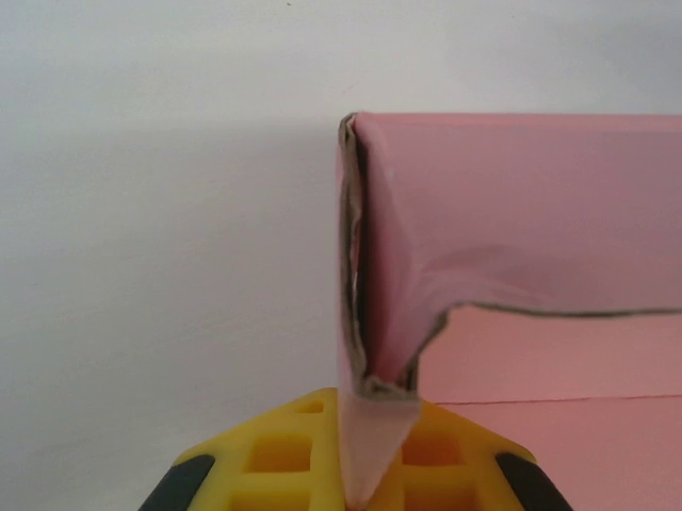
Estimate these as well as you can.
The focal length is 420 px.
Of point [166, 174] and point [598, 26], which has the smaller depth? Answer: point [166, 174]
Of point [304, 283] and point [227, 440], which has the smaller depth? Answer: point [227, 440]
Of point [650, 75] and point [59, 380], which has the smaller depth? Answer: point [59, 380]
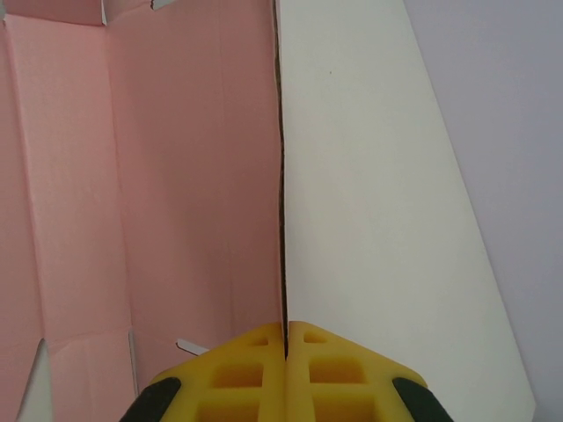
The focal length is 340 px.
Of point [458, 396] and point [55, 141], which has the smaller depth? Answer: point [55, 141]
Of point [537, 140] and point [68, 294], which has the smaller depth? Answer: point [68, 294]
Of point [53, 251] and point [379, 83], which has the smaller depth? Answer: point [53, 251]
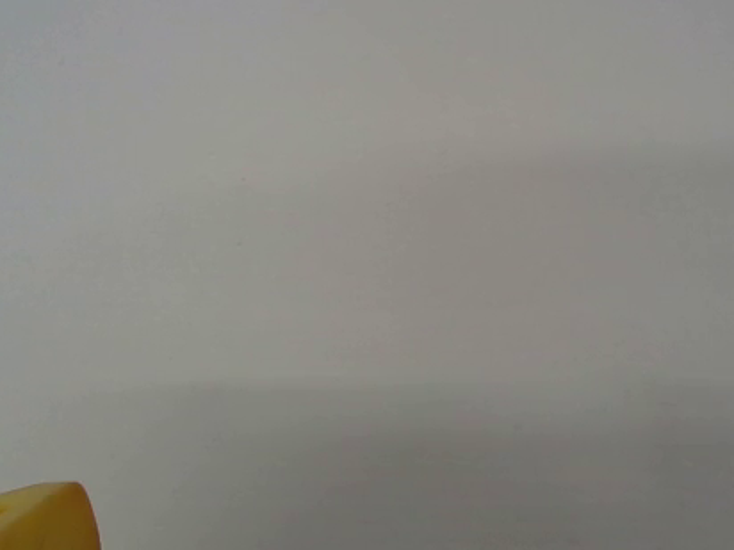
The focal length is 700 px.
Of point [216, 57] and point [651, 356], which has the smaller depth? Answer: point [651, 356]
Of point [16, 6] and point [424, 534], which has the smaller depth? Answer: point [424, 534]
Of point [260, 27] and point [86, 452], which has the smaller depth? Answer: point [86, 452]
